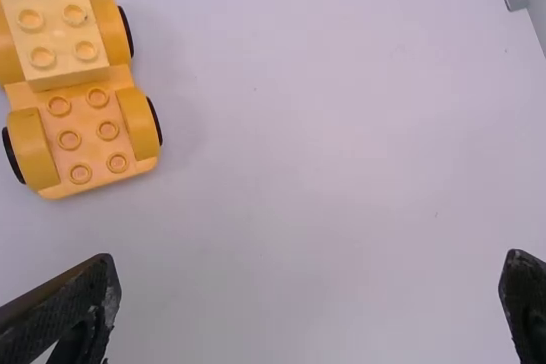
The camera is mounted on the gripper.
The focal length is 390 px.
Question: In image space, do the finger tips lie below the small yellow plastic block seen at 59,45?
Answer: Yes.

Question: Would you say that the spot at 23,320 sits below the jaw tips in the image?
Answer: Yes.

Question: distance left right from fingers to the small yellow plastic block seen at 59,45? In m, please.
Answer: About 0.105 m to the left.

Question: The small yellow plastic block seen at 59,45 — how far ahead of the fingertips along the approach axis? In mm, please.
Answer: I'd say 90 mm.

